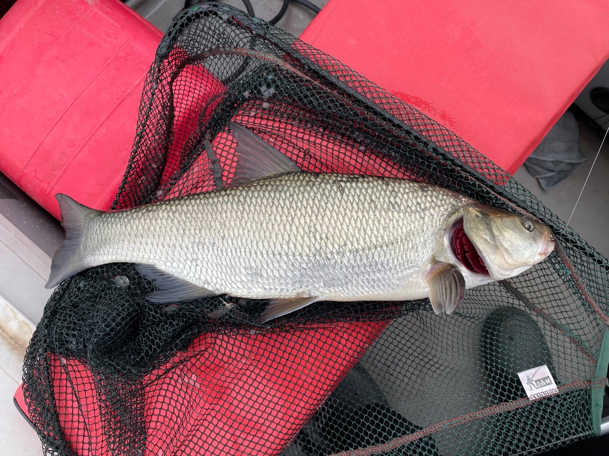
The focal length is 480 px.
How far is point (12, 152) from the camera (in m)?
0.749
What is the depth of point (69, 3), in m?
0.766
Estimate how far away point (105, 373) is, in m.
0.641
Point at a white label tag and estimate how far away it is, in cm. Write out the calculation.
Position in the image: (538, 382)
Opposite edges: (518, 373), (558, 391)
Size in the image = √((558 - 518)² + (391 - 373)²) = 44 px
Physical size ≈ 6.2 cm
Distance = focal length × physical size / size in the image = 480 × 6.2 / 44 = 67.6 cm
